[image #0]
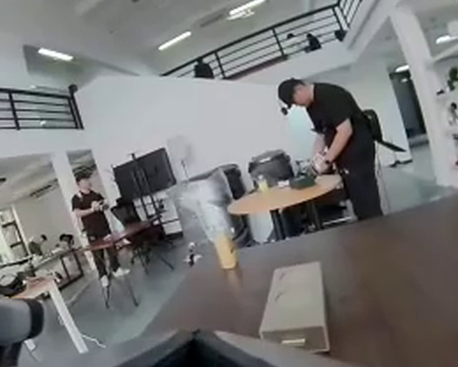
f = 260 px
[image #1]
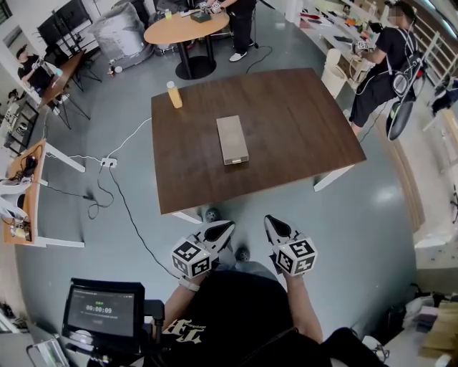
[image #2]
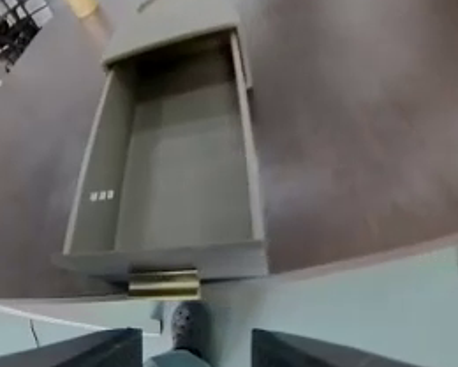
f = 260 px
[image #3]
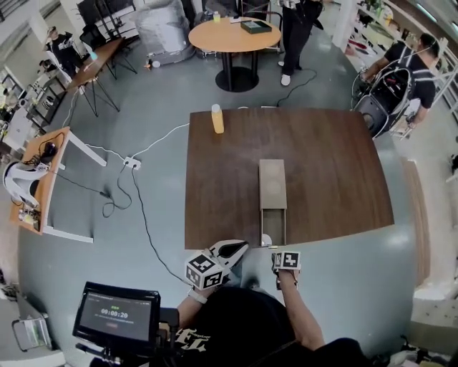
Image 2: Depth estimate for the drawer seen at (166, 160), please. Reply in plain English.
I'd estimate 0.20 metres.
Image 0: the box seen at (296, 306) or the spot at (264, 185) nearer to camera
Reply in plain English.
The box seen at (296, 306), it seems.
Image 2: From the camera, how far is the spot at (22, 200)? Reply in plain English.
0.22 metres, roughly.
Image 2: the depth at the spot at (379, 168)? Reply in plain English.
The spot at (379, 168) sits about 0.17 metres away.
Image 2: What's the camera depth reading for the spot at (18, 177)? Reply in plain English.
0.24 metres from the camera.
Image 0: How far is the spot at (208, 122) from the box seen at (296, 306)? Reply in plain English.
That's roughly 4.01 metres.
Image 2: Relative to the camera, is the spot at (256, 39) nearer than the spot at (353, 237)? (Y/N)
N.
